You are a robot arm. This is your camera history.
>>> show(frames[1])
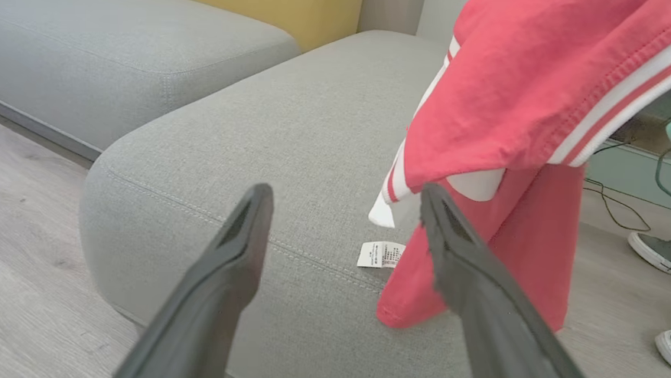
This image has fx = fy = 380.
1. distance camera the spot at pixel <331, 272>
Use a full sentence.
The distance from the camera to the spot at pixel <331, 272> is 39.9 cm.
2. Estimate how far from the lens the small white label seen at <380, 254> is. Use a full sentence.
Along the camera's viewing axis, the small white label seen at <380, 254> is 39.7 cm out.
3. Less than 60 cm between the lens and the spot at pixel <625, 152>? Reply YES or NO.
NO
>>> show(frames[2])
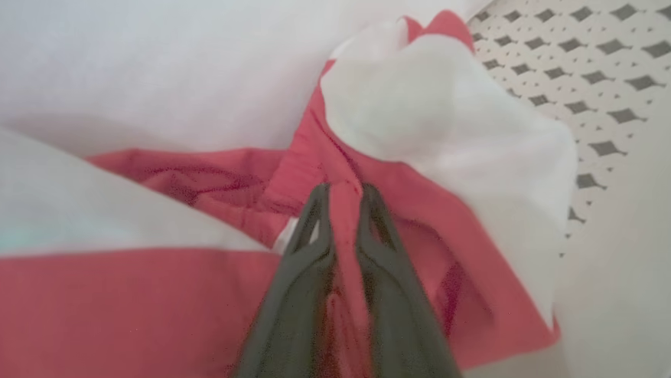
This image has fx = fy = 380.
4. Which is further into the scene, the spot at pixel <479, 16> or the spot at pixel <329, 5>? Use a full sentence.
When the spot at pixel <479, 16> and the spot at pixel <329, 5> are compared by camera distance, the farther is the spot at pixel <479, 16>.
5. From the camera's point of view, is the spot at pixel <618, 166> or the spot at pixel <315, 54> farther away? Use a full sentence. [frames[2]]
As for the spot at pixel <315, 54> and the spot at pixel <618, 166>, the farther away is the spot at pixel <315, 54>.
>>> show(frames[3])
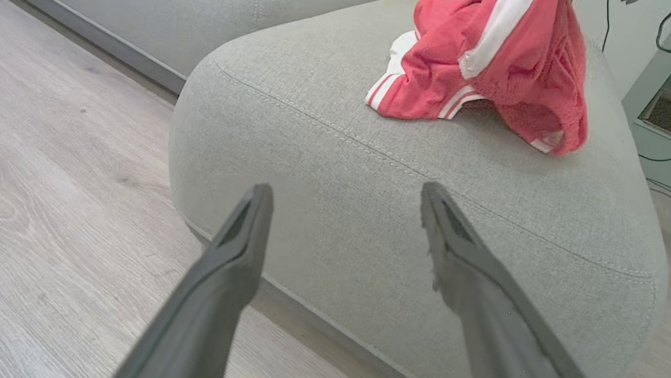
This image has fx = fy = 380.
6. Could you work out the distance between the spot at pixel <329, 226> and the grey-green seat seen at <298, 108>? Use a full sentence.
The straight-line distance between the spot at pixel <329, 226> and the grey-green seat seen at <298, 108> is 12.2 cm.
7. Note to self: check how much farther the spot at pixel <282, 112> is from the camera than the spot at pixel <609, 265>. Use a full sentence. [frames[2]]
The spot at pixel <282, 112> is more remote from the camera than the spot at pixel <609, 265> by 4.3 cm.
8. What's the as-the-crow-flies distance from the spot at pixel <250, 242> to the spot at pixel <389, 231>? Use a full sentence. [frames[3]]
From the spot at pixel <250, 242> to the spot at pixel <389, 231> it is 27.0 cm.
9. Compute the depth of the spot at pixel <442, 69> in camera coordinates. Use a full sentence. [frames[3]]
Looking through the camera, the spot at pixel <442, 69> is about 34.7 cm away.
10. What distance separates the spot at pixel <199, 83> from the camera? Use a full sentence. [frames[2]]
The camera's distance to the spot at pixel <199, 83> comes out to 13.5 cm.
